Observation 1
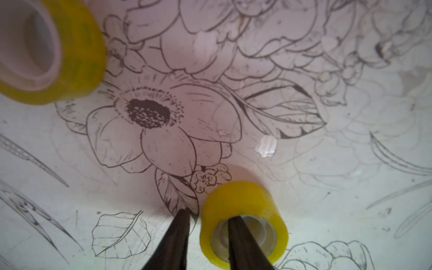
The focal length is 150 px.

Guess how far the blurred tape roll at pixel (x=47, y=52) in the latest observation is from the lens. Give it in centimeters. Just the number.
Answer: 7.2
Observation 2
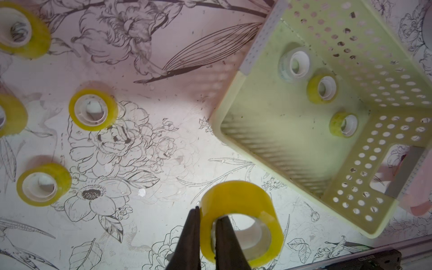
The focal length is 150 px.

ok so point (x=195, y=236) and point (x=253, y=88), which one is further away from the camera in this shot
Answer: point (x=253, y=88)
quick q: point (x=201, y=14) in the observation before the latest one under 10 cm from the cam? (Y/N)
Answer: Y.
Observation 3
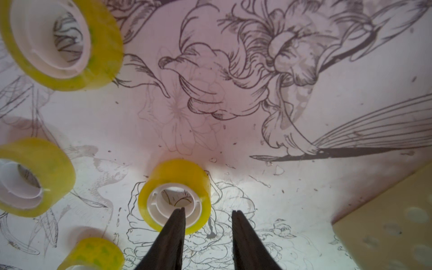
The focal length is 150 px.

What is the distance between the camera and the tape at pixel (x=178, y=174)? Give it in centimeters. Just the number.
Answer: 9.3
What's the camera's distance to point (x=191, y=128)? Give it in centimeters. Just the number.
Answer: 10.0
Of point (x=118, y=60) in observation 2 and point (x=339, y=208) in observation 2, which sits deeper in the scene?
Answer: point (x=339, y=208) in observation 2
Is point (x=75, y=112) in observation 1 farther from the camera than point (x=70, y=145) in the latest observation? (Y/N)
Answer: N.
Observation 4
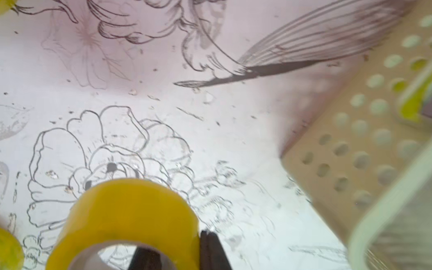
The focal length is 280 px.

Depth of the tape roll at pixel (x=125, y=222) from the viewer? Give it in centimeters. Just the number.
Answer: 7.5
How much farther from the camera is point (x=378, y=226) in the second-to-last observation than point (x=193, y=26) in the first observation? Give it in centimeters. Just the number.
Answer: 3.3
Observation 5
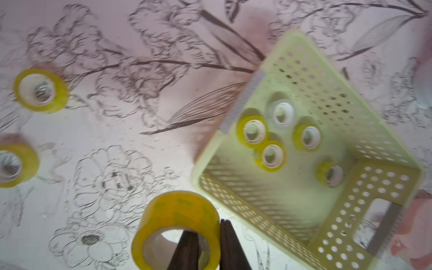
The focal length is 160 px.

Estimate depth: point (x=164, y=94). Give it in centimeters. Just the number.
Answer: 23.7
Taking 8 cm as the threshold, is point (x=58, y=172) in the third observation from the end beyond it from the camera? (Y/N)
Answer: Y.
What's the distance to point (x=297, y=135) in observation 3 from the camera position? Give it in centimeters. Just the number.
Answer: 10.0
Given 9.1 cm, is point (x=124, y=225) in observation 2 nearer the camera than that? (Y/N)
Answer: N.
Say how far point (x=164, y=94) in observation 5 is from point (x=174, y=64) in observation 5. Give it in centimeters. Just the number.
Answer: 4.4
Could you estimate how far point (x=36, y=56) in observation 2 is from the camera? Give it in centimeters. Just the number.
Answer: 17.7
